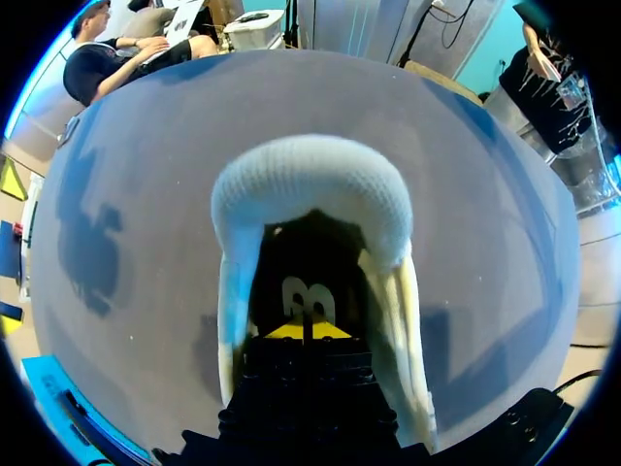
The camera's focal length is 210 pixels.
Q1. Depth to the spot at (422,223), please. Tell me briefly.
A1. The spot at (422,223) lies at roughly 15.7 centimetres from the camera.

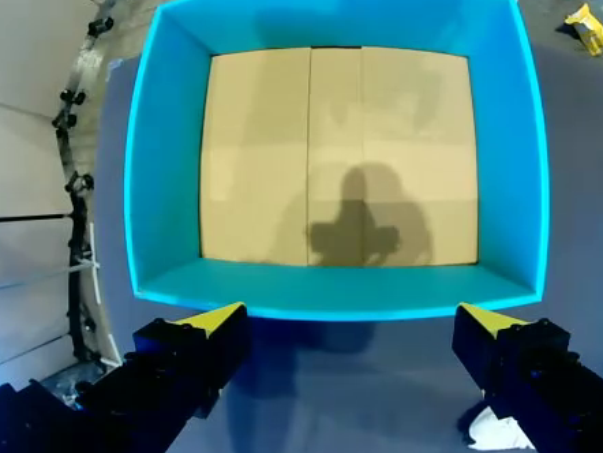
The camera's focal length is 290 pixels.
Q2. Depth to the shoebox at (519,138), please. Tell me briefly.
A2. The shoebox at (519,138) lies at roughly 20.0 centimetres from the camera.

